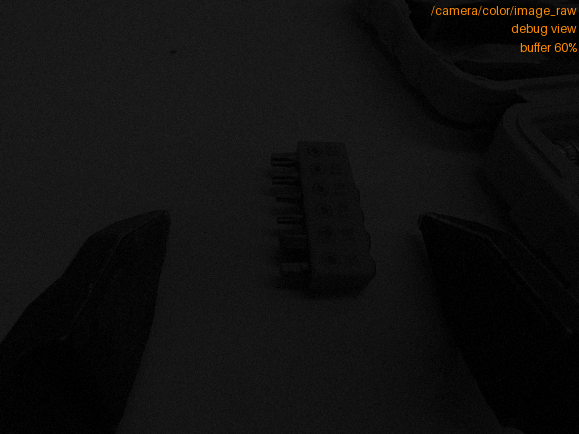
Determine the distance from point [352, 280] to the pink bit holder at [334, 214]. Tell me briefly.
Roughly 1.8 centimetres in a straight line.

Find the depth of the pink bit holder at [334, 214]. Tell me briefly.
Approximately 9.4 centimetres.

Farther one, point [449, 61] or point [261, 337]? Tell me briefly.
I'd go with point [449, 61].

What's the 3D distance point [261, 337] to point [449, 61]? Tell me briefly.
Close to 10.8 centimetres.

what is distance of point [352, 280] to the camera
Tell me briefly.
About 8.8 centimetres.

